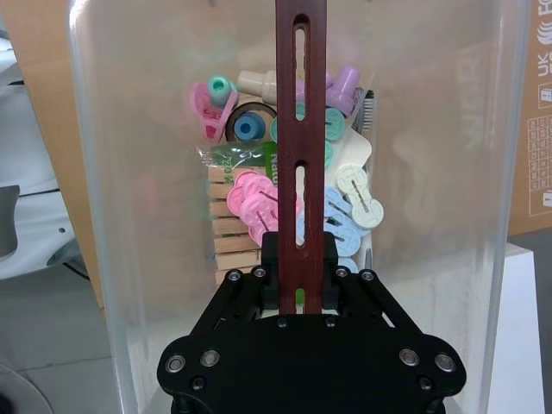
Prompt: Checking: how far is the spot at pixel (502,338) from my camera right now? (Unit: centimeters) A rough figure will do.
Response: 43 cm

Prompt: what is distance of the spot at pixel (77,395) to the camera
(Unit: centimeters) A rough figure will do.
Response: 97 cm

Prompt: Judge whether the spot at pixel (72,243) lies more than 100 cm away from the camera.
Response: no

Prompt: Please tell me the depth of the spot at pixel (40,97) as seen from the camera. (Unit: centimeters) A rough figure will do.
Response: 37 cm

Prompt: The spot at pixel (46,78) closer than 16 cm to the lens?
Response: no

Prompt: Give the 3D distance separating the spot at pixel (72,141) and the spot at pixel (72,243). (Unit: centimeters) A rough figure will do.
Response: 38 cm

